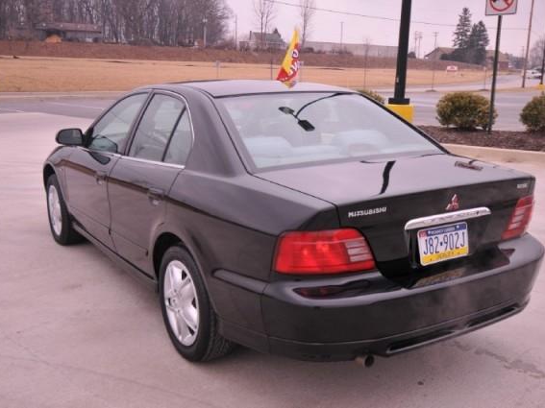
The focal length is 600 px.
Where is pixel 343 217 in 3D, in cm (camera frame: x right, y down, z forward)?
(30, 6, 250)

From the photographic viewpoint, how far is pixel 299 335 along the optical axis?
8.25ft

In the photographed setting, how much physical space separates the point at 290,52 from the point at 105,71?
34.0 m

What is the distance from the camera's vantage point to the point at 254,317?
264 centimetres

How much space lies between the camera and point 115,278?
461 centimetres

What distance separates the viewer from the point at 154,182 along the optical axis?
11.4 ft

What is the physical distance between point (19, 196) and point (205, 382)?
17.2 feet

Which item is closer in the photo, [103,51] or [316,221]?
[316,221]

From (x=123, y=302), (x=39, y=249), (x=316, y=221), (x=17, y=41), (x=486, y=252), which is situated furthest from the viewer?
(x=17, y=41)

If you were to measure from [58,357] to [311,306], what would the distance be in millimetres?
1698

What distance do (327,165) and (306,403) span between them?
119 cm

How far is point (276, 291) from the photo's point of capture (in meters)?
2.53

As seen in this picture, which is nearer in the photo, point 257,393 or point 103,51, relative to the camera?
point 257,393

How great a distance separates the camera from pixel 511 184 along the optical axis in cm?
303

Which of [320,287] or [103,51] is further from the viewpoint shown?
[103,51]

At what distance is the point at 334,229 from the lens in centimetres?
250

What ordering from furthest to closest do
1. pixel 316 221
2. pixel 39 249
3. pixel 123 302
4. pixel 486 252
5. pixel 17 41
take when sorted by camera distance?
pixel 17 41 → pixel 39 249 → pixel 123 302 → pixel 486 252 → pixel 316 221

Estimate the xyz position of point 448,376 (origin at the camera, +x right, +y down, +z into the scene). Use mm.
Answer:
(925, 910, 3125)

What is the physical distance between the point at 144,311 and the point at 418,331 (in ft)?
6.64

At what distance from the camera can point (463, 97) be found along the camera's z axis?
12136 millimetres

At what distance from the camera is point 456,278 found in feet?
8.93

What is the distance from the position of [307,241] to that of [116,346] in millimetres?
1599

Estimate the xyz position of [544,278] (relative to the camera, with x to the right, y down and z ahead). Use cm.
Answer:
(208, 57, 453)
